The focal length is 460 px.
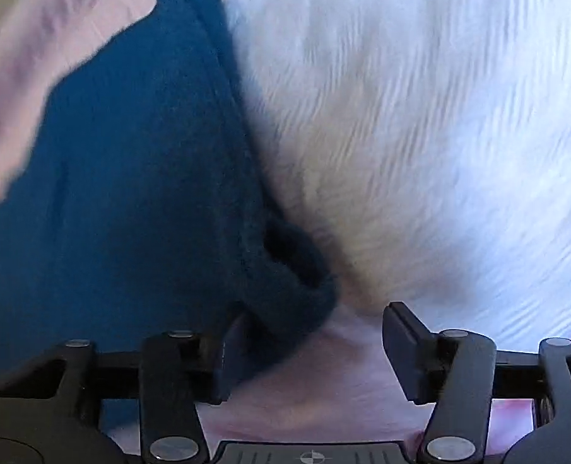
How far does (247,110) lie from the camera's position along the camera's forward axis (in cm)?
24.4

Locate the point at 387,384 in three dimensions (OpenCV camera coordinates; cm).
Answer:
(3.9, 6.0, 17.6)

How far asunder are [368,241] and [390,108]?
56 mm

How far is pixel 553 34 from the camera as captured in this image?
15.0 centimetres

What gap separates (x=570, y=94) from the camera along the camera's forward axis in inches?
5.86

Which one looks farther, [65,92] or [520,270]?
[65,92]

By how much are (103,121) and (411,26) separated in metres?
0.206

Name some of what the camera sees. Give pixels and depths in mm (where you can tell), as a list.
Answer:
- white fuzzy cover (503, 47): 160 mm
- blue cloth (110, 193)

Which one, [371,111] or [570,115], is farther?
[371,111]

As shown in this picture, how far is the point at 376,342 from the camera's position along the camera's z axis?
176 millimetres

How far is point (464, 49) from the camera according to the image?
6.71 inches

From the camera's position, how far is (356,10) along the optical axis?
21.9cm

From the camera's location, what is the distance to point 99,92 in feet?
1.020

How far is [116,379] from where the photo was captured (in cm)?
8.9

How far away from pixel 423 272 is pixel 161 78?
0.192m

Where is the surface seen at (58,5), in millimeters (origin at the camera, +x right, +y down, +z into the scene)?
(-407, -393, 699)

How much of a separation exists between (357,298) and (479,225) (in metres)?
0.054

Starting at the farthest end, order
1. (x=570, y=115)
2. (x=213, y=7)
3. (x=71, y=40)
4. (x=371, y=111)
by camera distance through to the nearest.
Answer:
(x=71, y=40), (x=213, y=7), (x=371, y=111), (x=570, y=115)
